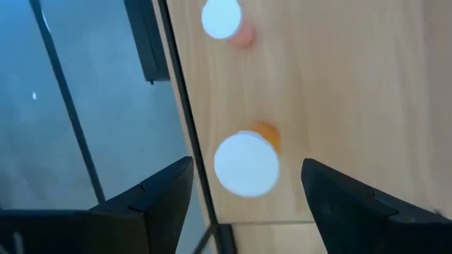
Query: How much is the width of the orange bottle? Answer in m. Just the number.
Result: 0.043
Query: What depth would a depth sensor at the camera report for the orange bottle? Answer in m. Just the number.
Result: 0.151
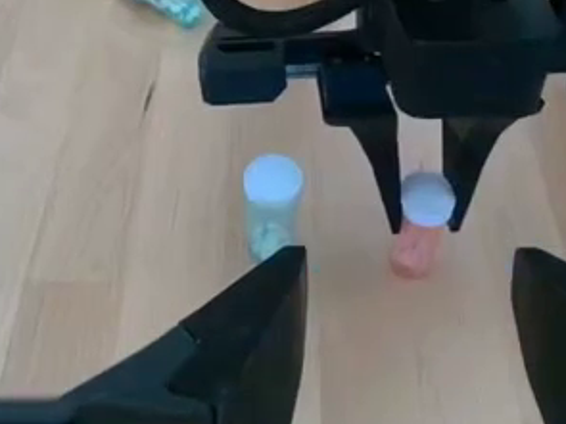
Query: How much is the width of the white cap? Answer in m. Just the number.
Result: 0.026
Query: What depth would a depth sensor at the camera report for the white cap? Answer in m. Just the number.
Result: 0.280
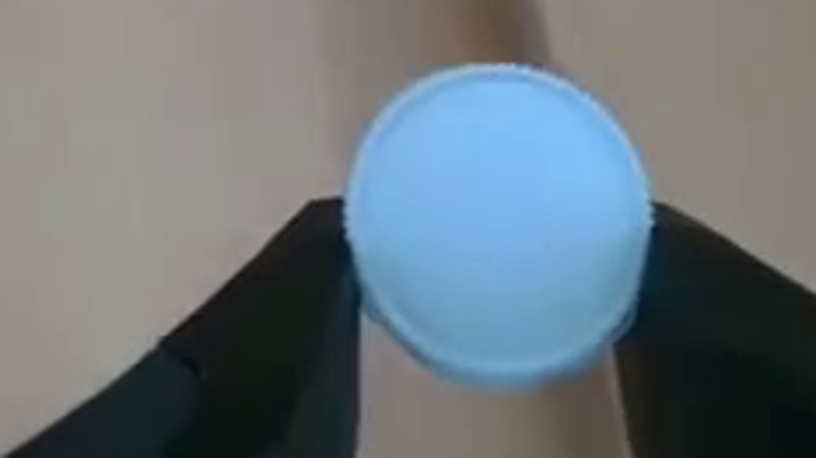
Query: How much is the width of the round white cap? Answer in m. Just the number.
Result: 0.026
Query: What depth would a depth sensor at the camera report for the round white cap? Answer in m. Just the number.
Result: 0.095
